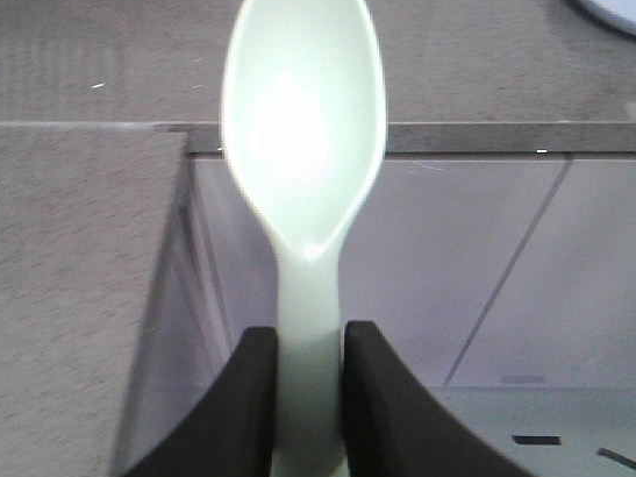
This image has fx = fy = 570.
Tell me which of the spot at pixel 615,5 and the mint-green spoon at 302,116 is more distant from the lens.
The spot at pixel 615,5
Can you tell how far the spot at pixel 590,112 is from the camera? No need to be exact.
About 55 centimeters
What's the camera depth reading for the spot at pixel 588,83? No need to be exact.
About 58 centimeters
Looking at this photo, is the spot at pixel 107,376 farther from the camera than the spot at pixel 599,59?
Nope
